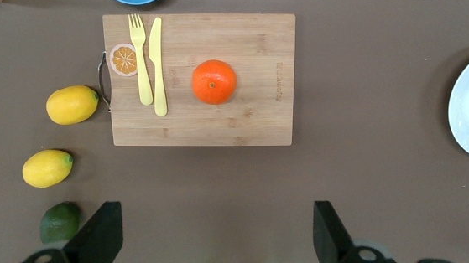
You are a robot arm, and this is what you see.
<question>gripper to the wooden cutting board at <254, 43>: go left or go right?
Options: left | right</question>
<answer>right</answer>
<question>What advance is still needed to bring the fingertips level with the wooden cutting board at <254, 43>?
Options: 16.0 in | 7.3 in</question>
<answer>16.0 in</answer>
